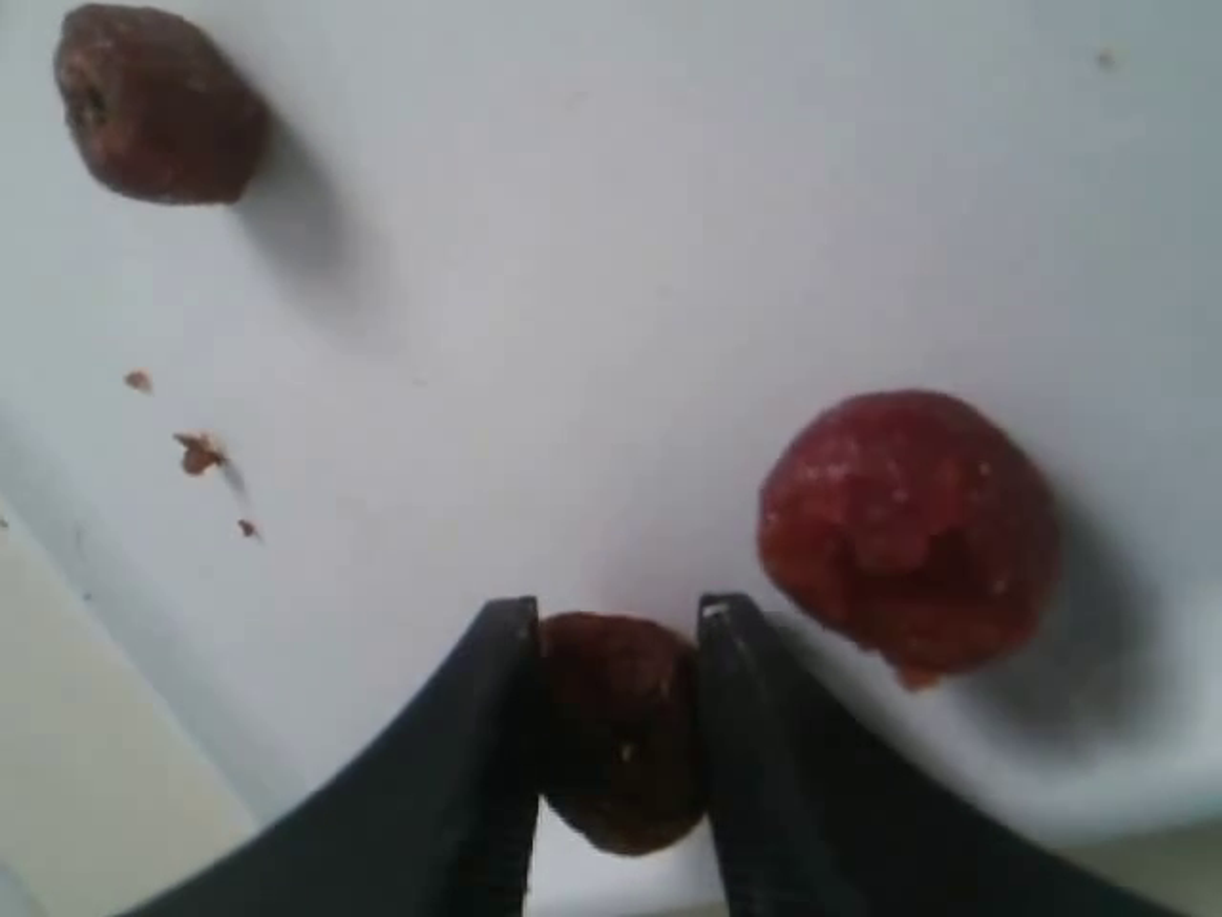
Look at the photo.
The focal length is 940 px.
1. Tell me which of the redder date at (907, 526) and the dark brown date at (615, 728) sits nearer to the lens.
The redder date.
